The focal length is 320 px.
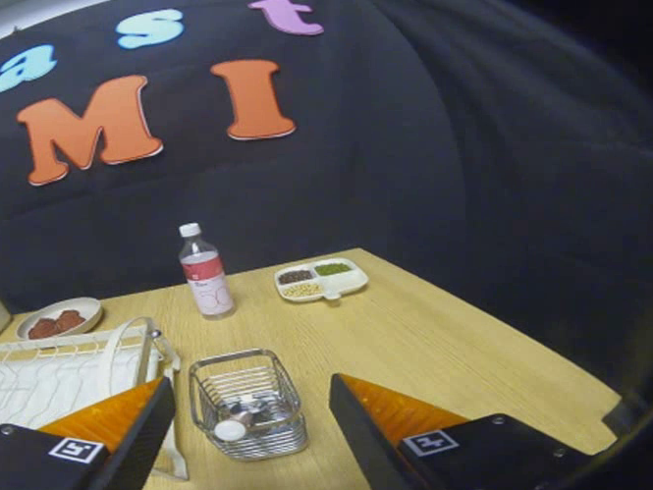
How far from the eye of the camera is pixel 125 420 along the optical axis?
0.08 meters

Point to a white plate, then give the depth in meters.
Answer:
[88,316], 0.479 meters

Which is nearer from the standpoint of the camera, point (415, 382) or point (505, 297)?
point (415, 382)

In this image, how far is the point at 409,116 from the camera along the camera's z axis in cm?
74.7

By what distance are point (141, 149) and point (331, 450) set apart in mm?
688

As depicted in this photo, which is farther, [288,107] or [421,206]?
[421,206]

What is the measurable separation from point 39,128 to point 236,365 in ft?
2.40

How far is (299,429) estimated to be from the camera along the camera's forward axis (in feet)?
0.72

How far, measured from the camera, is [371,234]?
79.0 centimetres

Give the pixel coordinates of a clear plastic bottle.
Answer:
(205, 271)

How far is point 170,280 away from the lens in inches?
25.97

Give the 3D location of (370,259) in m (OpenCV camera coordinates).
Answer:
(0.100, 0.036, 0.717)

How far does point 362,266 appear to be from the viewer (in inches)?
26.16

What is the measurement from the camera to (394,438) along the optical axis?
0.287 ft

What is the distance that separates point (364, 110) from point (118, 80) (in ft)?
1.87

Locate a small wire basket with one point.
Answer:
[249, 402]

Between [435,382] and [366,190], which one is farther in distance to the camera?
[366,190]

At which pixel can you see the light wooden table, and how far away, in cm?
(387, 348), 37.8 cm

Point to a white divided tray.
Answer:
[321, 279]

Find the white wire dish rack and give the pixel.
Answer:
[14, 382]

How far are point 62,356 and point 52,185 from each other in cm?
46.1

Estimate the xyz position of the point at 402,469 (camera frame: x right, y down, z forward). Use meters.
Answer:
(0.028, 0.071, 0.069)

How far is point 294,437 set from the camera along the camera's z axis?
0.717 feet
